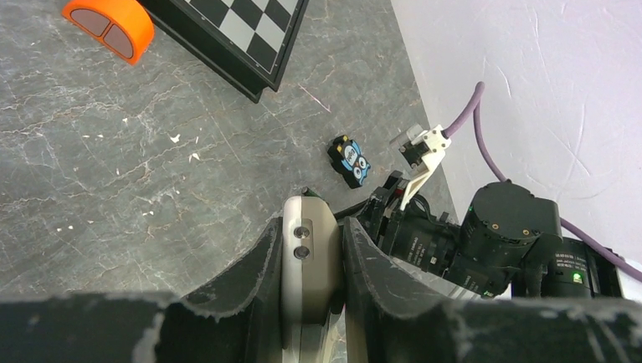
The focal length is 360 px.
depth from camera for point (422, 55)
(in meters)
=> 0.816 m, roughly.
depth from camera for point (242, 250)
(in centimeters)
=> That's 37.0 cm.
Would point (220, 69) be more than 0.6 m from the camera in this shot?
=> nope
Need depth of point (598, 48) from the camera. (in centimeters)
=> Looks like 62.8 cm.
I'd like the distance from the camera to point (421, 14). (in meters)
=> Point (421, 14) sits about 0.803 m away.
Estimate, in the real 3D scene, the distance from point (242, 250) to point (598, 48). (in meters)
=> approx 0.694 m
